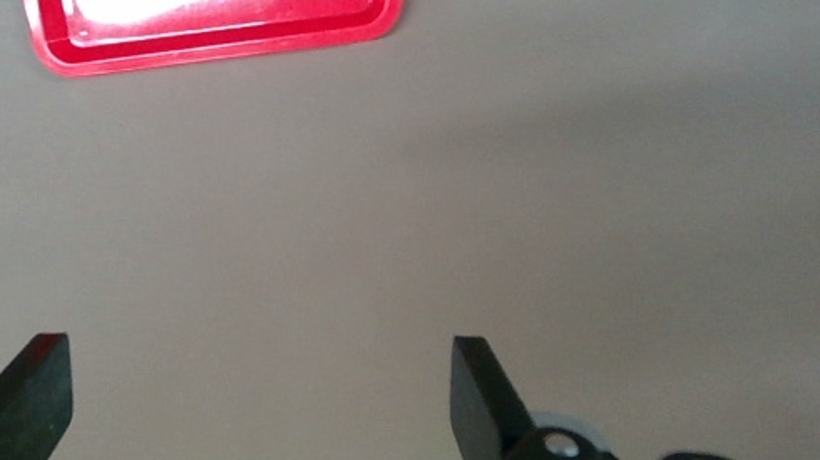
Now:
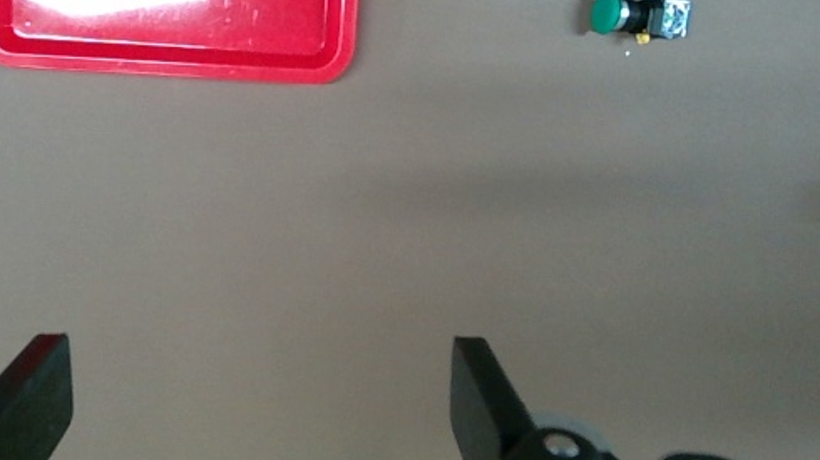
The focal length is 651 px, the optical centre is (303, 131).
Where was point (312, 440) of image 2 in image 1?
[427, 396]
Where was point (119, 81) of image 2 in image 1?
[178, 72]
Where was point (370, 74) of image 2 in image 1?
[424, 20]
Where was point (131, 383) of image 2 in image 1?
[241, 362]
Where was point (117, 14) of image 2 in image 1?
[165, 7]
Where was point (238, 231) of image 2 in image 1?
[319, 200]
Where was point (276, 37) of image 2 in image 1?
[323, 0]
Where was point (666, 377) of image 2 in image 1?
[800, 285]
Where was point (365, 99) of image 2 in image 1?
[423, 46]
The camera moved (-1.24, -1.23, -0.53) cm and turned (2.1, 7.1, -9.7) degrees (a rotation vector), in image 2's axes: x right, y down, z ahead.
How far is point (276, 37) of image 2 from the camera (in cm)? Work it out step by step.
Match in image 1: (323, 0)
Lens distortion: small
With the camera's turn undone = (323, 0) rotated by (-2.1, -7.1, 9.7) degrees = (262, 23)
Shift in x = 262 - 276 = -14 px
Pixels from centre = 262 - 303 = -41 px
Depth = (focal length · move right - pixels from centre · move ahead) / shift = (651 · (-1.24) - (-41) · (-0.53)) / (-14) = (-807.24 - 21.73) / (-14) = -828.97 / (-14) = 59.2 cm
